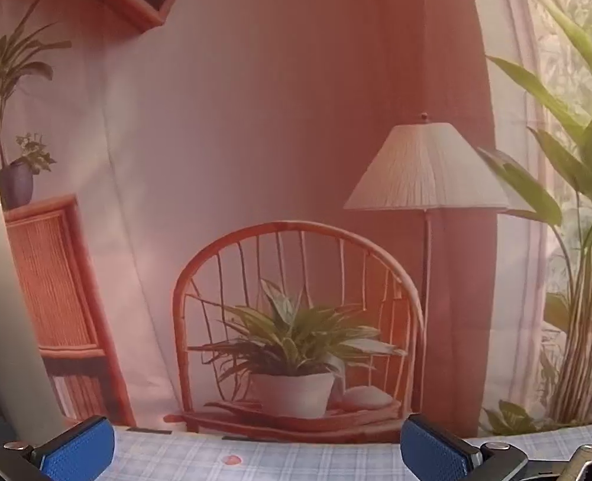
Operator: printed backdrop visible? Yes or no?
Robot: yes
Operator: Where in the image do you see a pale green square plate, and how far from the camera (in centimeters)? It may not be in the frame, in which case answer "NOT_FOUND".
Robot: NOT_FOUND
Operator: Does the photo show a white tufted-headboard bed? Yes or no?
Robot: no
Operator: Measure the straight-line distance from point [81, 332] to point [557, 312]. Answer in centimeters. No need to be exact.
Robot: Looks like 83 cm.
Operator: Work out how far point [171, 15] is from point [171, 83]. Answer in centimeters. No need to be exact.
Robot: Straight line: 11 cm.
